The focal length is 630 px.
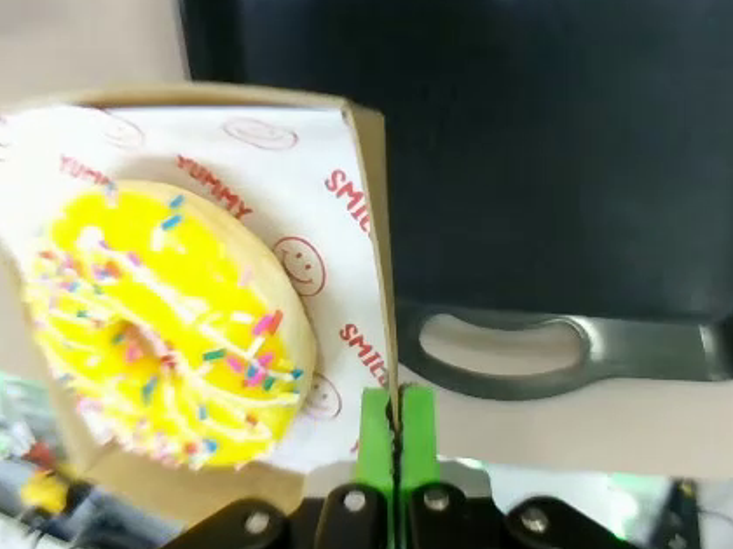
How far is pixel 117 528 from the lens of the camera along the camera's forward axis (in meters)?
0.846

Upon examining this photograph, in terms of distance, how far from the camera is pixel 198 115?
0.125m

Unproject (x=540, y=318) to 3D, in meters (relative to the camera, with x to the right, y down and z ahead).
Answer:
(0.090, 0.023, 0.320)

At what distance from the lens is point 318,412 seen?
170mm

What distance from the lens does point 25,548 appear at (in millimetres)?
944

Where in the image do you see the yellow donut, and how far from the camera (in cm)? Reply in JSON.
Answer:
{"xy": [166, 328], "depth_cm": 13.6}

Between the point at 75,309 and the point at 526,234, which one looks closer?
the point at 75,309

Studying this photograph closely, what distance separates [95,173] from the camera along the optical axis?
0.140m

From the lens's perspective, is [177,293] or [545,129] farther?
[545,129]

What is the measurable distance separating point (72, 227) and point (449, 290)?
22.0 cm

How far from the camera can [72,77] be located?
321 millimetres

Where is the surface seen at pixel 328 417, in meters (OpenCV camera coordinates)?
(-0.010, 0.039, 0.170)

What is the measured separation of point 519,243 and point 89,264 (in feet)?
0.701

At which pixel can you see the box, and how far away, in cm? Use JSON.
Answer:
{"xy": [372, 197], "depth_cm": 12.9}

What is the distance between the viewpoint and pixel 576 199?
28.1 cm

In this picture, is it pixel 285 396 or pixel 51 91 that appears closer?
pixel 285 396

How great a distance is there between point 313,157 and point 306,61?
0.566 feet

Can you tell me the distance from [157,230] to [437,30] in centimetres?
17.5

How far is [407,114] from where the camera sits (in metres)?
0.281
